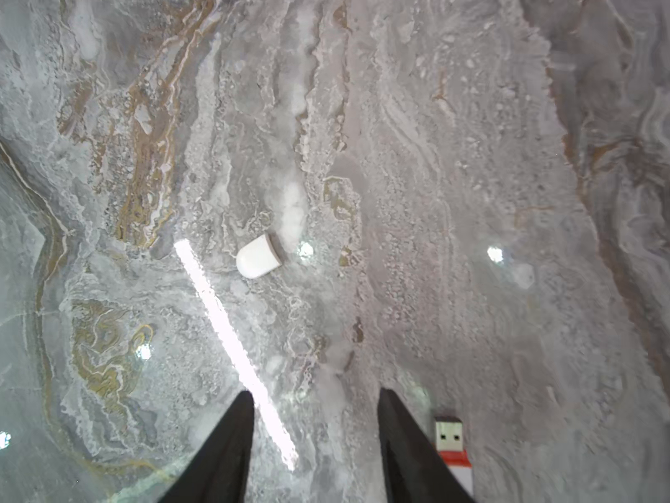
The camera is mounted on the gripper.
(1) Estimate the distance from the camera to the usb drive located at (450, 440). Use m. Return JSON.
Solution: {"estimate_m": 0.135}
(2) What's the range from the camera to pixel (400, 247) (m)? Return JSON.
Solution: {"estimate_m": 0.142}
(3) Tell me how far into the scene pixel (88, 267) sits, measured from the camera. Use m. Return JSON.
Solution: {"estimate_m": 0.144}
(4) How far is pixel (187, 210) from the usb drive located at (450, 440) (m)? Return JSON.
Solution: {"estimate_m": 0.166}
